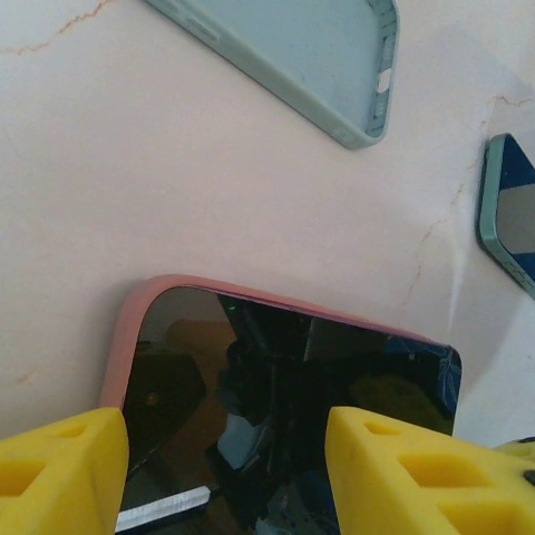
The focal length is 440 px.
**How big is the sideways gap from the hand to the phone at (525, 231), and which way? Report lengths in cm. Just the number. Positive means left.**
-17.5

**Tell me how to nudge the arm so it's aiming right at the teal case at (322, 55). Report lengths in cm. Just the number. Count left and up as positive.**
[-3.7, +7.3]

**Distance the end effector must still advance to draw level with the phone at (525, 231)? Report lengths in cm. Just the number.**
16.7

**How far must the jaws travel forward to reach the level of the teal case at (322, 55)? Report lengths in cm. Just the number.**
11.3

